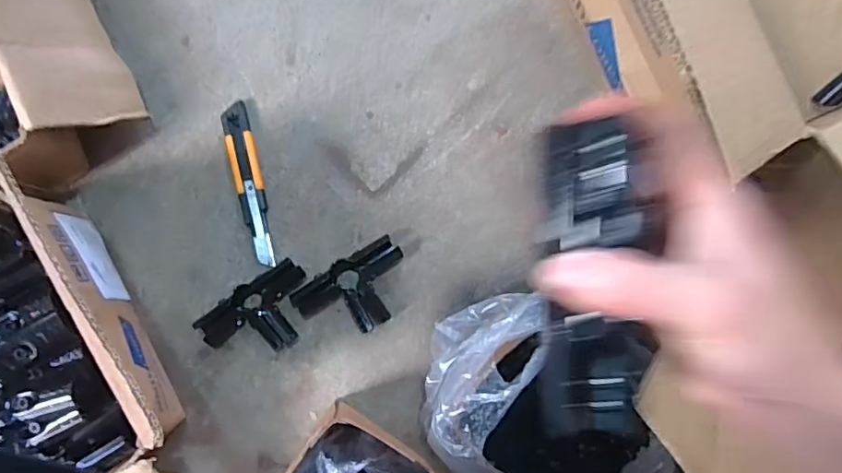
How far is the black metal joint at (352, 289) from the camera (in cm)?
62.7
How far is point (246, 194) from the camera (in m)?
0.641
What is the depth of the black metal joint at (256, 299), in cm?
62.6
